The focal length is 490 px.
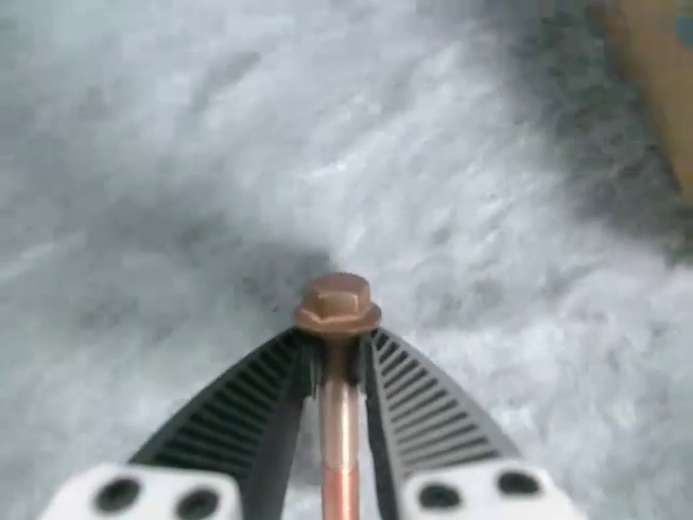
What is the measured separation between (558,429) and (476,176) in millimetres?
76

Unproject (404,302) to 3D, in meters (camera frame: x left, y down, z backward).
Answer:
(-0.016, 0.012, -0.131)

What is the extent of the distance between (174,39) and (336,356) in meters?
0.085

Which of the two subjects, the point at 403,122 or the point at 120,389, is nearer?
the point at 403,122

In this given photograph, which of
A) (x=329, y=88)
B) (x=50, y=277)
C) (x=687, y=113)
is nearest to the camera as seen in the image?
(x=687, y=113)

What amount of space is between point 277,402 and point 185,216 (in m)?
0.057

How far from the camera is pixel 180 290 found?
0.135 meters

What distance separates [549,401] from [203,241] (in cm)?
10.5

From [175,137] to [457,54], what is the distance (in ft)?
0.233

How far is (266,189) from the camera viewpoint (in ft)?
0.411

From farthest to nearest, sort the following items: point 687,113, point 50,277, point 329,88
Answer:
point 50,277, point 329,88, point 687,113

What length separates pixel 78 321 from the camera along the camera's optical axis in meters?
0.140

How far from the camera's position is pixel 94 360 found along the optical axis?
5.66 inches

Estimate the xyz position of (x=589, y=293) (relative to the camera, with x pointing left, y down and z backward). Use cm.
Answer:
(-6.3, 0.9, -12.7)

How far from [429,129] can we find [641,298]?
0.230ft

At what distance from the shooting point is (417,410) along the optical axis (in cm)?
9.1

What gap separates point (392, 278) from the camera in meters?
0.129

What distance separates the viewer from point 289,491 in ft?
0.496

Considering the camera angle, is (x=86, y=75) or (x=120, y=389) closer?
(x=86, y=75)

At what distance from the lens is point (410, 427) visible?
87 mm

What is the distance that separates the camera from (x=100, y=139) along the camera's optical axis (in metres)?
0.125

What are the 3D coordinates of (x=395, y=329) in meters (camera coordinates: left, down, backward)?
(-0.014, 0.019, -0.133)

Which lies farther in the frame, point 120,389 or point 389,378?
point 120,389
